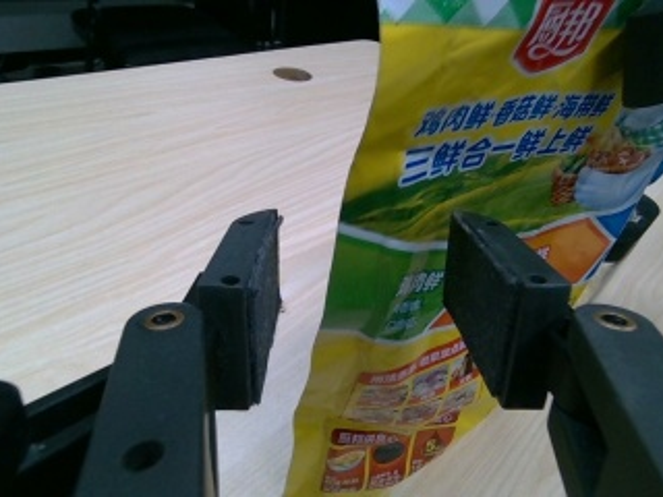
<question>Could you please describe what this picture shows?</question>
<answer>A black two-fingered gripper is positioned over a light wooden table, with a colourful yellow and green food packet printed with Chinese text in front of it.</answer>
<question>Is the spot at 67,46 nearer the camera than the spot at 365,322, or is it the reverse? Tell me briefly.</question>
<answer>The spot at 365,322 is closest.</answer>
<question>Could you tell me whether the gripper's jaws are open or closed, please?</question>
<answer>The gripper's jaws are open.</answer>
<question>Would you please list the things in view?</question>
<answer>Gripper fingers, a printed food packet, a wooden table</answer>
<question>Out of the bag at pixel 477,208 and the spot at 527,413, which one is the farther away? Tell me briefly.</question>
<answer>The spot at 527,413.</answer>
